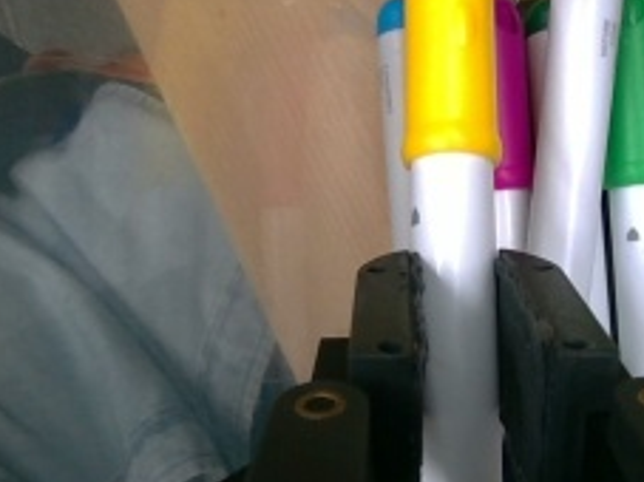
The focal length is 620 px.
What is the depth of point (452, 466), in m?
0.090
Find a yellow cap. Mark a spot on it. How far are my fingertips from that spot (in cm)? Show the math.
Where the fingertips would meet: at (450, 294), depth ≈ 11.2 cm
Yellow cap: at (452, 131), depth ≈ 9.6 cm
Ahead = object depth - fingertip depth = 9.6 - 11.2 = -1.6 cm
Right of the fingertips ≈ -0.1 cm
Down from the fingertips ≈ -2.6 cm
Distance = sqrt(ahead^2 + right^2 + down^2) = sqrt((-1.6)^2 + (-0.1)^2 + (-2.6)^2) = 3.1 cm
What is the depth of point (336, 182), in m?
0.183
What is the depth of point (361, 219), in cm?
18.0
